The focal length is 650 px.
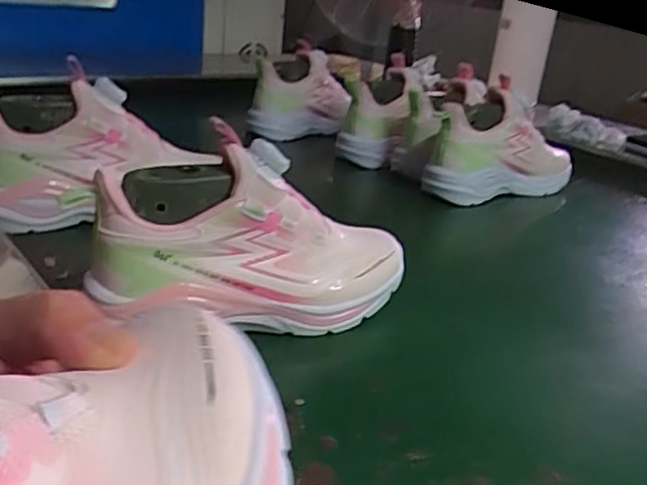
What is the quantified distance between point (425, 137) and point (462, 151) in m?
0.066

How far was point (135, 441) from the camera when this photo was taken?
166 millimetres

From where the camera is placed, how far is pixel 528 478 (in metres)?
0.346

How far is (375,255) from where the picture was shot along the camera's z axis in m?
0.476

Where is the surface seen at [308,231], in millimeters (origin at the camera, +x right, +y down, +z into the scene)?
(-10, -8, 443)

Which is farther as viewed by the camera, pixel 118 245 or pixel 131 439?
pixel 118 245

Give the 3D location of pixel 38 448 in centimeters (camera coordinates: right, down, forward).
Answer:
(-6.4, 4.6, 14.6)

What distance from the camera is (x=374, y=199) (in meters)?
0.862

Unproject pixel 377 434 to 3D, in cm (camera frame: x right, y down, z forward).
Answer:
(3.0, 10.6, 35.9)

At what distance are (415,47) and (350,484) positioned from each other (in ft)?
3.495

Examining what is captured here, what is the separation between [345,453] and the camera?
34.6 centimetres

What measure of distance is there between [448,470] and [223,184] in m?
0.211

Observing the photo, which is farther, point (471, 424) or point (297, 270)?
point (297, 270)

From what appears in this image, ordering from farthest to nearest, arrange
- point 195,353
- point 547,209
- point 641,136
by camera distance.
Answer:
point 641,136 > point 547,209 > point 195,353

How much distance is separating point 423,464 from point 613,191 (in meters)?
0.694

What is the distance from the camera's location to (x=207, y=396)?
0.607 feet

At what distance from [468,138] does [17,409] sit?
2.117 feet

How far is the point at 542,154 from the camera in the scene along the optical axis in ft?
2.619

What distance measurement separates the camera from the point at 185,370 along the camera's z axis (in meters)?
0.191

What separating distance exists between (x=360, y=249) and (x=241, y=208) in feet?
0.356

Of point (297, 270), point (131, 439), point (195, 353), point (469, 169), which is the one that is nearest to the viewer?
point (131, 439)

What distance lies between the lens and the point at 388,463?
342mm

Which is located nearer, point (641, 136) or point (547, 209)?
point (547, 209)
